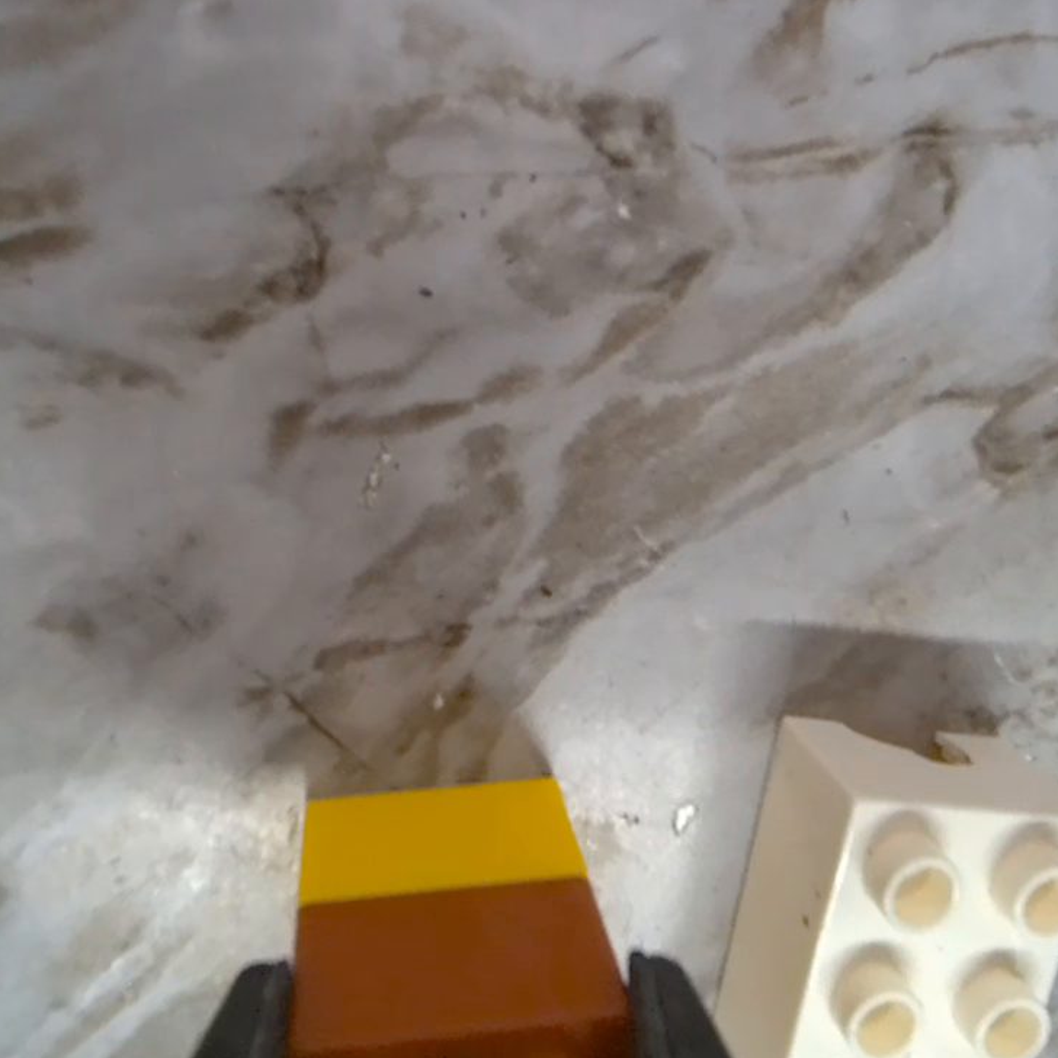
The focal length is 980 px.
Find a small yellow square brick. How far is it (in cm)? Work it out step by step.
Pixel: (433, 839)
Opposite edges: (303, 855), (572, 825)
Size in the image = √((572 − 303)² + (855 − 825)²) = 271 px
Actual size ≈ 3.1 cm
Depth = focal length × actual size / size in the image = 980 × 3.1 / 271 = 11.2 cm
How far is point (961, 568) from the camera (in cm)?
12.7
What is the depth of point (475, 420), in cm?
11.5
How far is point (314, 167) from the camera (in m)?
0.107
